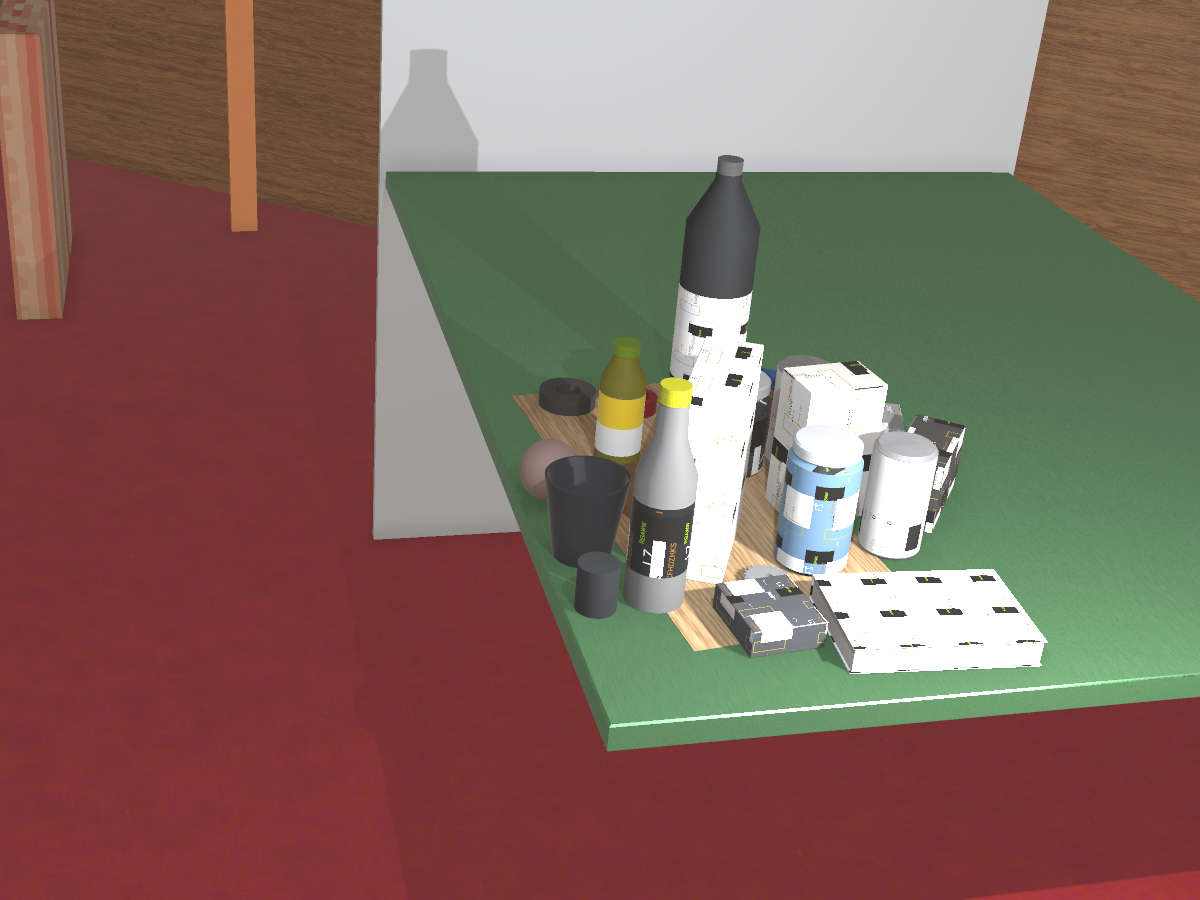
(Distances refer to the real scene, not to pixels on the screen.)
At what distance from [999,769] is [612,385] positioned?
3.805 feet

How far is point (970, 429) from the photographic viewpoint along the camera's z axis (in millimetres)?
1977

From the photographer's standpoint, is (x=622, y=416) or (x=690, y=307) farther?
(x=690, y=307)

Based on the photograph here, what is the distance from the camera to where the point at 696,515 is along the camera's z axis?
157.4cm

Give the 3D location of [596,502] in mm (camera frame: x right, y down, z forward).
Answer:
(-3, 51, 1565)

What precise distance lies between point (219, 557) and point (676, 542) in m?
1.616

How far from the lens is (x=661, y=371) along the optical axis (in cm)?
205.9

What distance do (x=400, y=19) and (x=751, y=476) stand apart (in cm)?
117.4

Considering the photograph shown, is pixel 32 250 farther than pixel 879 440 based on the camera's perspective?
Yes

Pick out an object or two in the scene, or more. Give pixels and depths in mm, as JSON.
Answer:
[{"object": "box", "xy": [769, 615], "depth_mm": 1508}, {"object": "can", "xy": [897, 495], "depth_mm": 1636}]

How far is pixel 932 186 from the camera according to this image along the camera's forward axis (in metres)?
2.875

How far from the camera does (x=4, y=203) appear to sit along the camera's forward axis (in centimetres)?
449.9

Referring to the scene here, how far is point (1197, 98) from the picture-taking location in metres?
3.545

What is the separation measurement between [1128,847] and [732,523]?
3.796 ft

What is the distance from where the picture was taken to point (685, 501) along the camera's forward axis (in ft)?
4.916

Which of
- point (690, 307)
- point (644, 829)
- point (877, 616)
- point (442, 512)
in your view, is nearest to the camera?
point (877, 616)

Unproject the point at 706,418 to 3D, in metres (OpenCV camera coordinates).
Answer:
(0.102, -0.030, 1.525)

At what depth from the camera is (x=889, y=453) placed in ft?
5.335
